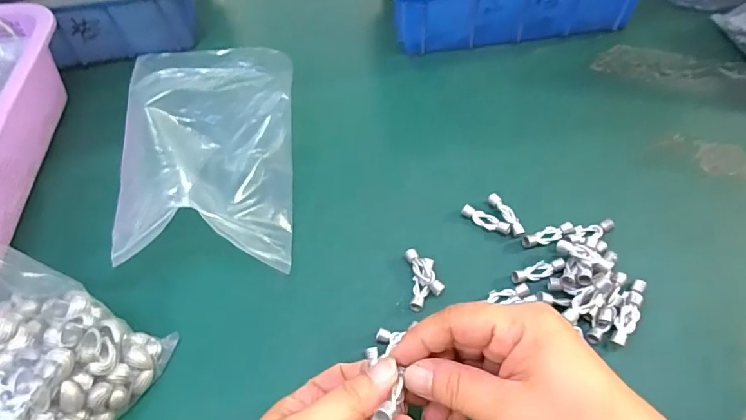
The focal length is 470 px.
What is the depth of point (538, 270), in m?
0.320
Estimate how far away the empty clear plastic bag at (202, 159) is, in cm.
36.3
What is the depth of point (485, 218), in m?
0.344
